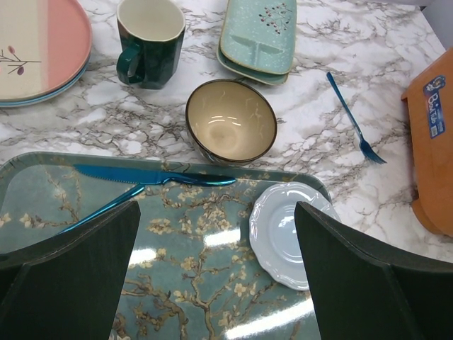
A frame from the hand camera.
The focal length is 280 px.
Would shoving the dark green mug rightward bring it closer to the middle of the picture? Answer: yes
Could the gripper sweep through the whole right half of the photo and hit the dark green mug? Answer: no
